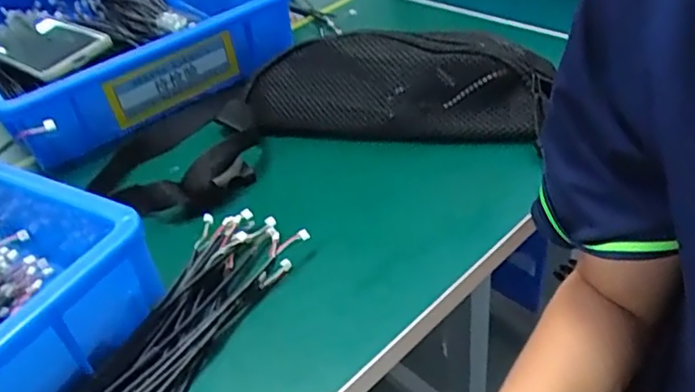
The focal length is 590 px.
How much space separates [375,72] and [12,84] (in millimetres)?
432

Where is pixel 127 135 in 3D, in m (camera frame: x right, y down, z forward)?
(-0.202, -0.055, 0.538)

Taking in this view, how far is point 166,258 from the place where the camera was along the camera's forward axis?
48.2 cm

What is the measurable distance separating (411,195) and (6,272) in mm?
282

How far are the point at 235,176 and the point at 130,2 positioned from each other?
50.8cm

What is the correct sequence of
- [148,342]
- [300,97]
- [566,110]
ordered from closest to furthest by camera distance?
1. [566,110]
2. [148,342]
3. [300,97]

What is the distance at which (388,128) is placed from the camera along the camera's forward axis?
0.481m

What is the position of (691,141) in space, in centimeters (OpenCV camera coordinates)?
(14.2, -2.2, 24.2)

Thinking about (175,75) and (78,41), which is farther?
(78,41)

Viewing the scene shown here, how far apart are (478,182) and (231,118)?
226mm

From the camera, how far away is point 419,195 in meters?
0.442

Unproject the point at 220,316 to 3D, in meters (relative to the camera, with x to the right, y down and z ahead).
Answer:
(-0.077, 0.073, 0.357)

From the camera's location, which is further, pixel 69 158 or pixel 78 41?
pixel 78 41

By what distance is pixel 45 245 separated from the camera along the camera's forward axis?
43.2cm

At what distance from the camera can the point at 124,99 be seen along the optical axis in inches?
21.80

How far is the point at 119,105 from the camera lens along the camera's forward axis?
556 millimetres

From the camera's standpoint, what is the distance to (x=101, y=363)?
13.24 inches

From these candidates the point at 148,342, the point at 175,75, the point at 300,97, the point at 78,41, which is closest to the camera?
the point at 148,342

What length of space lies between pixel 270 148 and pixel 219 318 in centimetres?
19.4

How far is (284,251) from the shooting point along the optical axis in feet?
1.272

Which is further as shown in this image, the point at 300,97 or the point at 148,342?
the point at 300,97

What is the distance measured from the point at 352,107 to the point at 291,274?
0.164 meters

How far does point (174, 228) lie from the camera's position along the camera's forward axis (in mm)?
464
